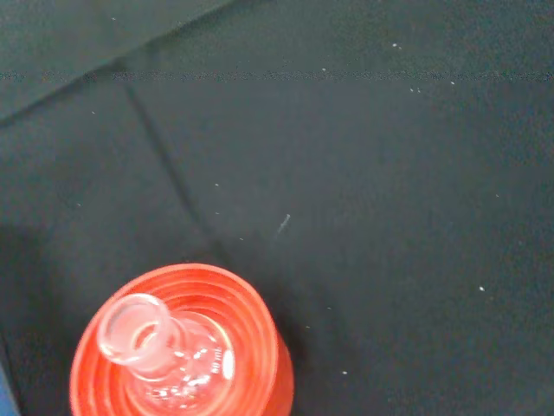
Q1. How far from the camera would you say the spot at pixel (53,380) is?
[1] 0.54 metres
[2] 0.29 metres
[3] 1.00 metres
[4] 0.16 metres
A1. 2

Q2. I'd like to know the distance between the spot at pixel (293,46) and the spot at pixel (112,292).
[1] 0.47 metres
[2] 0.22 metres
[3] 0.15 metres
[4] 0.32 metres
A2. 2

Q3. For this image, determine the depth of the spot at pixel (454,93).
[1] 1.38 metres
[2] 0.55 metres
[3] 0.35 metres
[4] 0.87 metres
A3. 3

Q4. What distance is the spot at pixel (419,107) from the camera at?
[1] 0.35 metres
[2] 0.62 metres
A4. 1

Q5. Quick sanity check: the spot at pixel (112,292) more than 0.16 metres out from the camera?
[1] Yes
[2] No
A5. 1

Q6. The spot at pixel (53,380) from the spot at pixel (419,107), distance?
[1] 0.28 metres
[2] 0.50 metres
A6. 1

